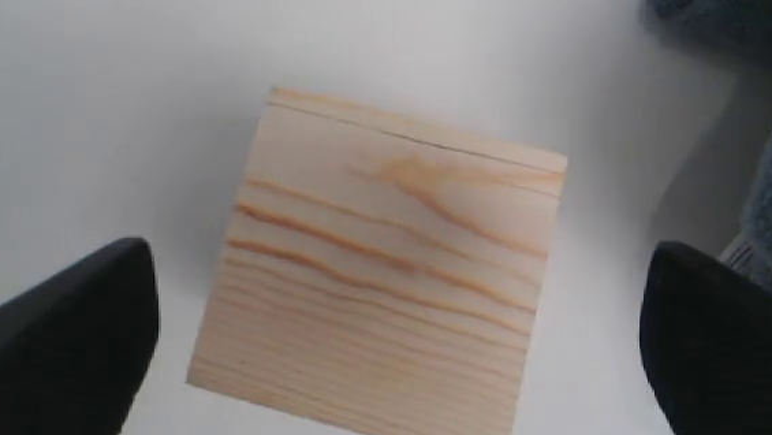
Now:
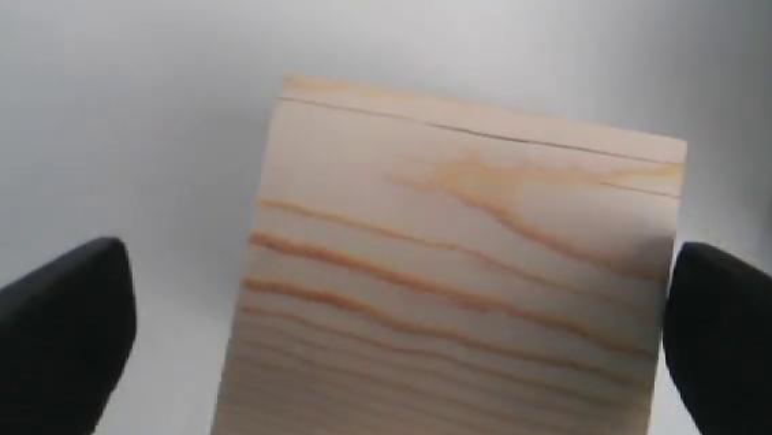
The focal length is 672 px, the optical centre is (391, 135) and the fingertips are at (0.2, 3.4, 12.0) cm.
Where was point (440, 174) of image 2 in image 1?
[386, 169]
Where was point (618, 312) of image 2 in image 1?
[509, 277]
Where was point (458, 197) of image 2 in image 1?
[398, 187]
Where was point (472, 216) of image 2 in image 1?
[407, 202]
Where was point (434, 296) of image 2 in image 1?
[373, 259]
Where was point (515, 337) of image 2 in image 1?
[431, 291]
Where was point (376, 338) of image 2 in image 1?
[326, 288]
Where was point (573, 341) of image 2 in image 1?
[474, 296]
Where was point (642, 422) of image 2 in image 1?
[521, 359]
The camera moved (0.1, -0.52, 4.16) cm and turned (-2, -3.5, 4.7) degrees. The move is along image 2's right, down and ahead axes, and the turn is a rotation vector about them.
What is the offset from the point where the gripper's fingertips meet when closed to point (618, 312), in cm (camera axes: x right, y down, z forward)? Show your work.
Same point in image 1: (509, 277)
Lens distortion: small
With the camera's turn undone = (509, 277) rotated by (2, 3.5, -4.7) degrees = (561, 243)
Disparity in y = 243 - 312 = -69 px
Pixels from centre = 243 - 135 = 108 px
Depth = (focal length · move down - pixels from centre · move ahead) / disparity = (672 · (-0.52) - 108 · 4.16) / (-69) = (-349.44 - 449.28) / (-69) = -798.72 / (-69) = 11.6 cm
Right of the camera = (x - centre x) · depth / focal length = (618 - 391) · 11.6 / 672 = 3.9 cm
Down from the camera = (y - centre y) · depth / focal length = (312 - 135) · 11.6 / 672 = 3.1 cm
Offset = (right, down, depth) - fingertips = (3.9, 3.1, 11.6) - (0.2, 3.4, 12.0) = (3.7, -0.3, -0.4) cm
Between the fingers? maybe
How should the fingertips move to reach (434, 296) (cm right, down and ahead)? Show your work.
Same point in image 1: (373, 259)
Lens distortion: small
With the camera's turn undone = (373, 259) rotated by (2, 3.5, -4.7) degrees = (423, 234)
Disparity in y = 234 - 296 = -62 px
Pixels from centre = 234 - 135 = 99 px
Depth = (focal length · move down - pixels from centre · move ahead) / disparity = (672 · (-0.52) - 99 · 4.16) / (-62) = (-349.44 - 411.84) / (-62) = -761.28 / (-62) = 12.3 cm
Right of the camera = (x - centre x) · depth / focal length = (434 - 391) · 12.3 / 672 = 0.8 cm
Down from the camera = (y - centre y) · depth / focal length = (296 - 135) · 12.3 / 672 = 2.9 cm
Offset = (right, down, depth) - fingertips = (0.8, 2.9, 12.3) - (0.2, 3.4, 12.0) = (0.6, -0.5, 0.3) cm
Between the fingers? yes
